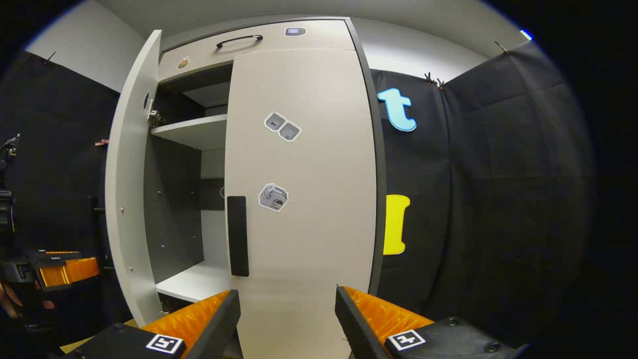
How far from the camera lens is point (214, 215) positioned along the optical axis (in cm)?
66.3

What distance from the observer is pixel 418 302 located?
0.955 m

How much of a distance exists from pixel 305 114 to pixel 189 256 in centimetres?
59.7

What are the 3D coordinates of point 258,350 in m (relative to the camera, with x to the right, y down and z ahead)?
(-0.108, 0.415, 0.301)

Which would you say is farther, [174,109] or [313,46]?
[174,109]

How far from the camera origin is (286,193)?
0.329 m

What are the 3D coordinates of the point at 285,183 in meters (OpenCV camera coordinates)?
(-0.053, 0.007, 0.331)

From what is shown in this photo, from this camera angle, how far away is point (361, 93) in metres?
0.357

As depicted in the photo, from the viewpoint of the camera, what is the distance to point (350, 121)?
1.144 ft

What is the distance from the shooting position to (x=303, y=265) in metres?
0.319

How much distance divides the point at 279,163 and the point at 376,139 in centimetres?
16.8

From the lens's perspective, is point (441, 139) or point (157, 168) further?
point (441, 139)

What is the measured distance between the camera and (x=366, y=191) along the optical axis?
33.6 centimetres

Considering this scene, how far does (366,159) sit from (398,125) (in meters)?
0.840

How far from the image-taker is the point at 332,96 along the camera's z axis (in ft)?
1.158

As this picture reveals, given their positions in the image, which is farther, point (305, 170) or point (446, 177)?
point (446, 177)

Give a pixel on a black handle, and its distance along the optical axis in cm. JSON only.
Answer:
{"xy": [239, 40], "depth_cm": 38.9}

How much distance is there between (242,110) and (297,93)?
0.103 meters
